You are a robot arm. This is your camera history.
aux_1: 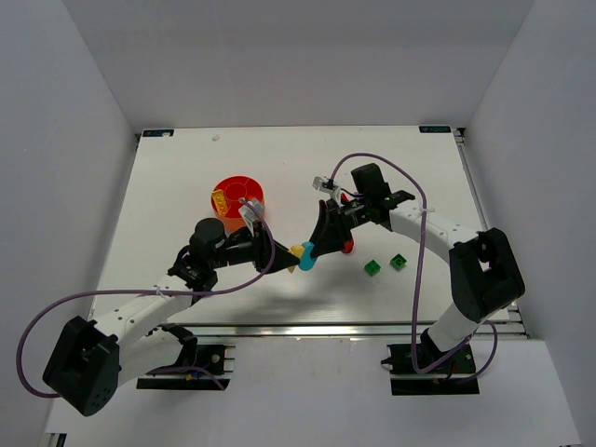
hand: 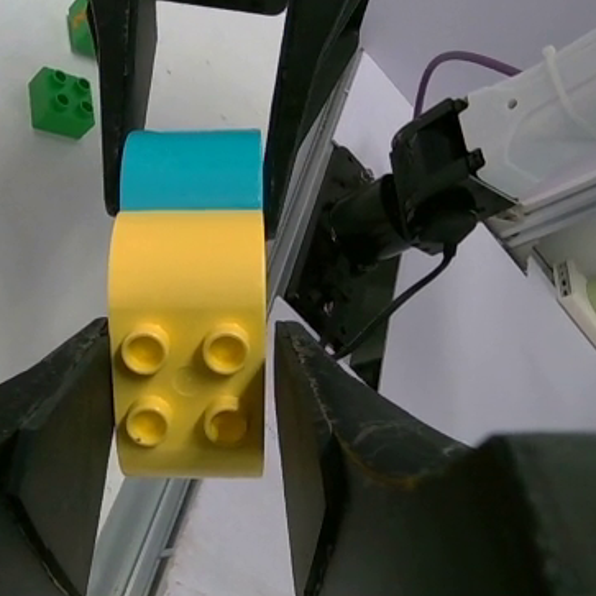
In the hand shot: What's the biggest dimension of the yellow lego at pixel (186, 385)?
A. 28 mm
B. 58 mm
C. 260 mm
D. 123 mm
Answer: B
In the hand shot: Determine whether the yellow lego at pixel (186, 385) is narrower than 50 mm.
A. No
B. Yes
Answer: B
